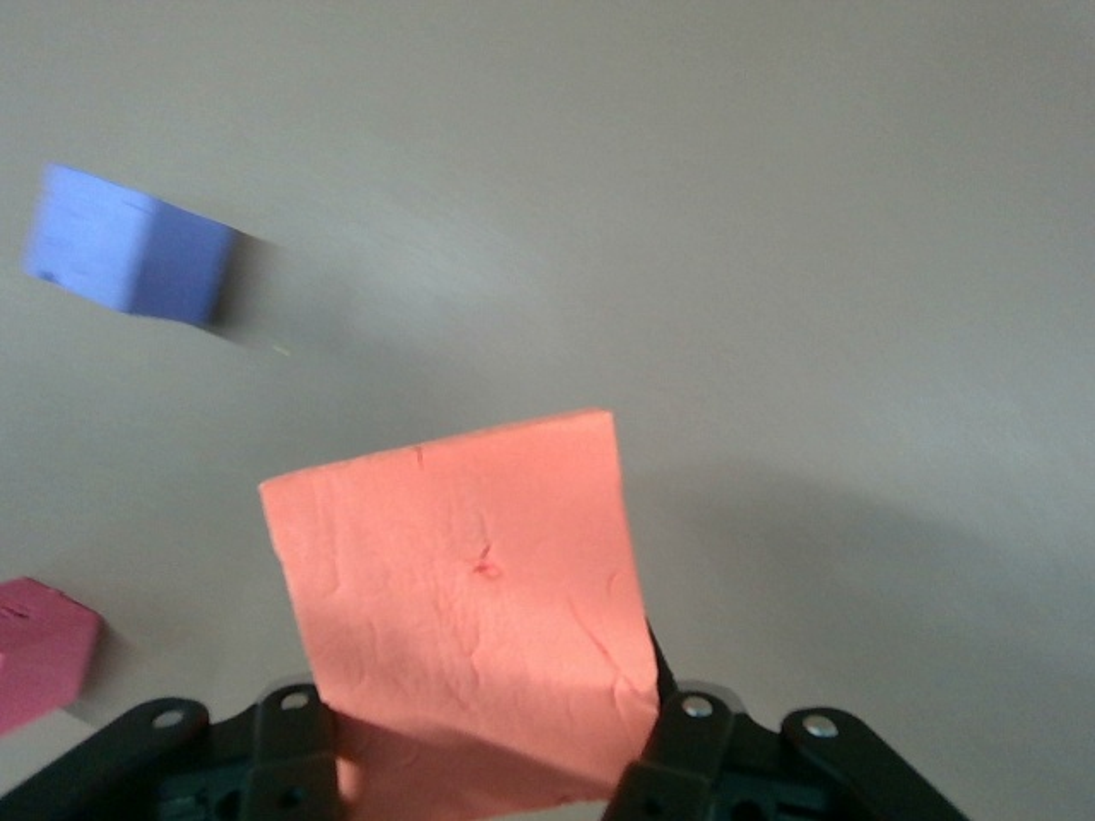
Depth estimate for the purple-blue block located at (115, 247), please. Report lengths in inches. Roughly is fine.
13

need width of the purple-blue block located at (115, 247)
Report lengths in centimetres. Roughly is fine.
6

